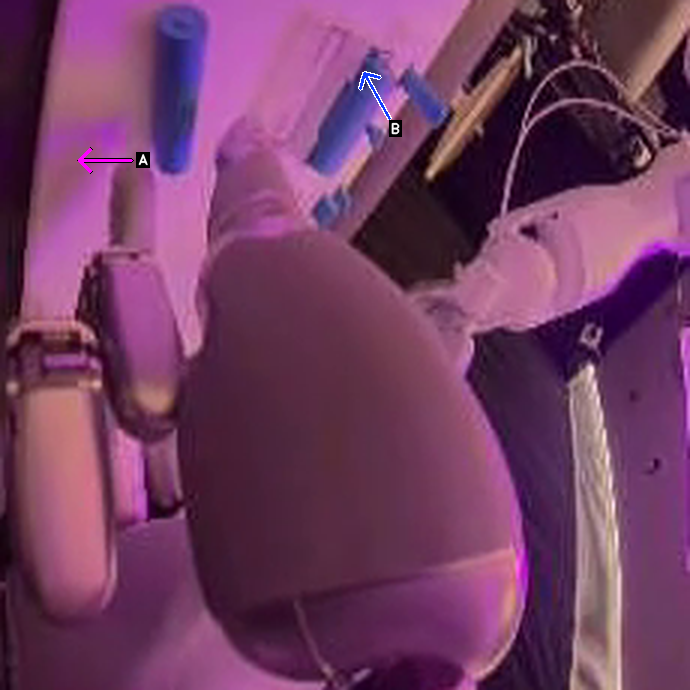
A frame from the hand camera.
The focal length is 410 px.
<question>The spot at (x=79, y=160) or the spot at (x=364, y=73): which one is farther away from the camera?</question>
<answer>spot at (x=364, y=73)</answer>
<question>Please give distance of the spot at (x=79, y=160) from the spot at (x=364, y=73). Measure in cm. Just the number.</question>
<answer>14.2</answer>
